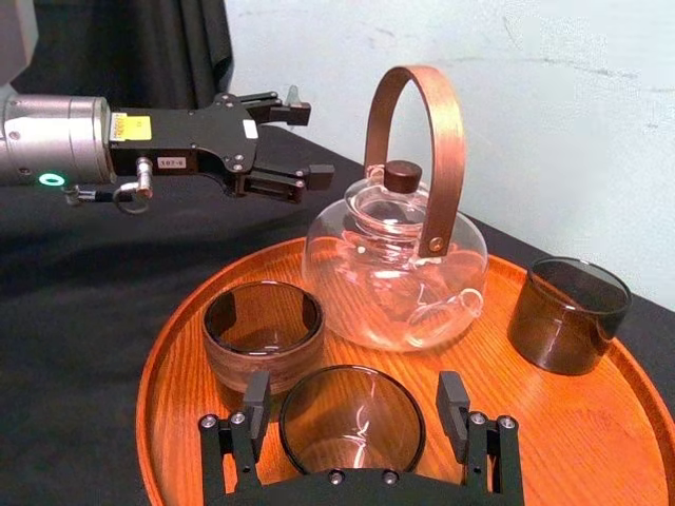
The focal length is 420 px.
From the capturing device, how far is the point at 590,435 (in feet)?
0.821

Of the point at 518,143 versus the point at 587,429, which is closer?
the point at 587,429

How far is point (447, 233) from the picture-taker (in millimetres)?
251

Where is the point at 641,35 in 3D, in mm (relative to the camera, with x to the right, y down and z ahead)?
(245, -182, 334)

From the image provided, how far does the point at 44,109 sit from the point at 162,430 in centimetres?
20.9

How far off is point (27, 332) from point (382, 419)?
10.84 inches

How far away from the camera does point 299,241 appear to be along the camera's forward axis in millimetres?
409

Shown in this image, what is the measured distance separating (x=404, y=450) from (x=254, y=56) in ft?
2.659

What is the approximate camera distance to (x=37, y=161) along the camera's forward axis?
0.254 m

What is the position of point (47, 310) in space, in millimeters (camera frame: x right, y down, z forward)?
(-237, 41, 333)

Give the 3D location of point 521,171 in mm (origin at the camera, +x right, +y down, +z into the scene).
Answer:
(197, -96, 450)

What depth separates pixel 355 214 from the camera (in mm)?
289

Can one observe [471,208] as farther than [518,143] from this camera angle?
Yes

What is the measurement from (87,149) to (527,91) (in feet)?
1.303

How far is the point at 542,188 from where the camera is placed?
0.437m

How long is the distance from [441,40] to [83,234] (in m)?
0.453

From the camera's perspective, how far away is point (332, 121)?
2.237 feet

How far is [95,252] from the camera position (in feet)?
1.335

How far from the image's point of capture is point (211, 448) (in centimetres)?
14.4

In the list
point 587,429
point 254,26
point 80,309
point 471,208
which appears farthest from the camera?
point 254,26

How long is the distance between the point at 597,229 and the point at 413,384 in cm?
26.4

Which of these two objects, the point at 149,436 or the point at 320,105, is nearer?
the point at 149,436

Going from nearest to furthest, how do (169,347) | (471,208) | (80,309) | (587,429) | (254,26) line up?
(587,429), (169,347), (80,309), (471,208), (254,26)
